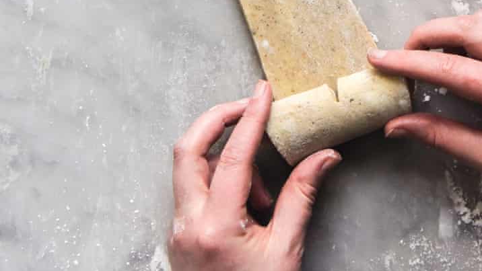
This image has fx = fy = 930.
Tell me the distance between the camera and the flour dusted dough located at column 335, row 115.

52.0 cm

